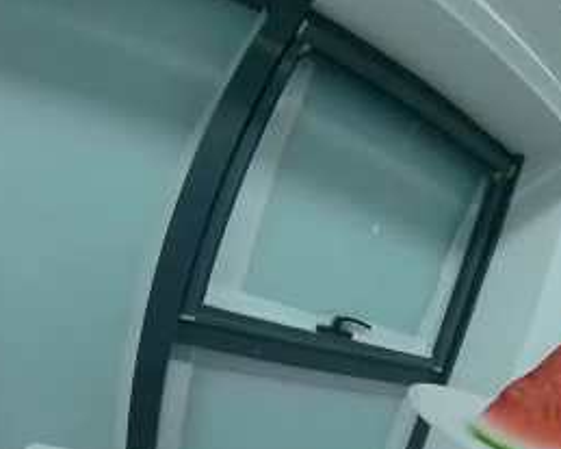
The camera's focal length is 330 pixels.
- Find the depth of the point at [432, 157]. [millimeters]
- The point at [432, 157] is at a depth of 1019 millimeters.
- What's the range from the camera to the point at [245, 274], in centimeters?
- The range from the camera to the point at [245, 274] is 92.7 centimeters.
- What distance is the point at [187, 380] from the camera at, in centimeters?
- Seen from the camera, the point at [187, 380] lies at a depth of 88.8 centimeters.
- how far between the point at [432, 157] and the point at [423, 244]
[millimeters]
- The direct distance between the point at [432, 157] and the point at [423, 244] works out to 294 millimeters.
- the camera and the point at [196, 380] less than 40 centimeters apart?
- No
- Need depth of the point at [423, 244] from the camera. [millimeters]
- Measured from the camera, the point at [423, 244] is 1010 millimeters away.
